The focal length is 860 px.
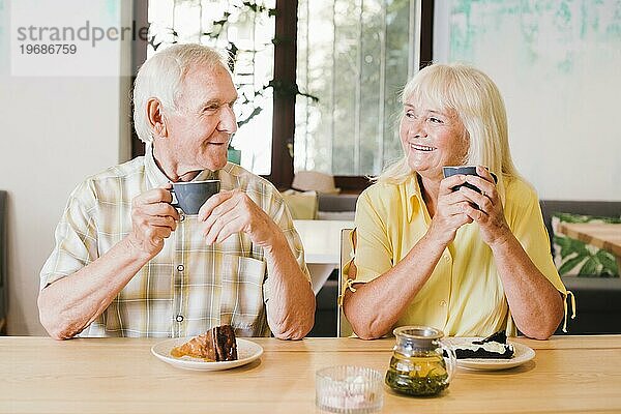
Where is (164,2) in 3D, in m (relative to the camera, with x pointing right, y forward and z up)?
(-0.89, 5.24, 1.24)

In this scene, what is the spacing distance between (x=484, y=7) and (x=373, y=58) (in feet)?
2.66

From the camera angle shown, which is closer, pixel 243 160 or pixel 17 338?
pixel 17 338

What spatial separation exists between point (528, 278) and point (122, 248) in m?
0.86

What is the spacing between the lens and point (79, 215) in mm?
1907

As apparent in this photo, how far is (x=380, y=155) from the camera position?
5.76 meters

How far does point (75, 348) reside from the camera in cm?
170

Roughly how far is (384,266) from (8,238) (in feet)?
10.4

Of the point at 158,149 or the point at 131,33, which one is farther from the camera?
the point at 131,33

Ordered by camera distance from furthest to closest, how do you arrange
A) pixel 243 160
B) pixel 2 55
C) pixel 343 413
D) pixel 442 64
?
pixel 243 160 → pixel 2 55 → pixel 442 64 → pixel 343 413

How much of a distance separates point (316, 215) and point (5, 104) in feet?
5.84

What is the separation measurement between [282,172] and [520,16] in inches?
70.2

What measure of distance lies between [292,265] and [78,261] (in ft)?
1.51

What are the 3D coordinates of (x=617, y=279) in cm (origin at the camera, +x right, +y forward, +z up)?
(165, 465, -39)

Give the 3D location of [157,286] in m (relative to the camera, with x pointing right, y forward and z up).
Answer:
(-0.34, 1.93, -0.18)

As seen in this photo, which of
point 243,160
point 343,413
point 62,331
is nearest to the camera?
point 343,413

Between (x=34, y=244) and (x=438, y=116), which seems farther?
(x=34, y=244)

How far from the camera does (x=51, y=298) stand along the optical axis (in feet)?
5.81

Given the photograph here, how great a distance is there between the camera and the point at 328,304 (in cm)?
432

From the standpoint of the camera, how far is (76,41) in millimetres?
4492

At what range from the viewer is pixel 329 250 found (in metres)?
3.18

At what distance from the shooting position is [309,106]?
5.65 metres

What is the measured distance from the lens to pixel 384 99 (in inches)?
225
